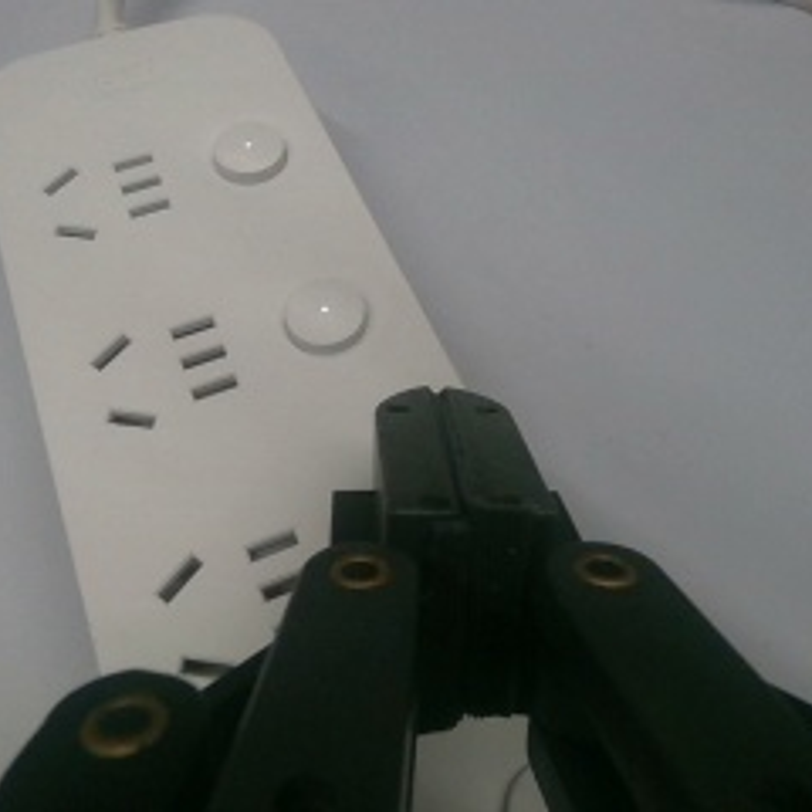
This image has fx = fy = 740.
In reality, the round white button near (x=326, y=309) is 14mm wide.
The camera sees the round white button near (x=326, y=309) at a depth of 129mm.
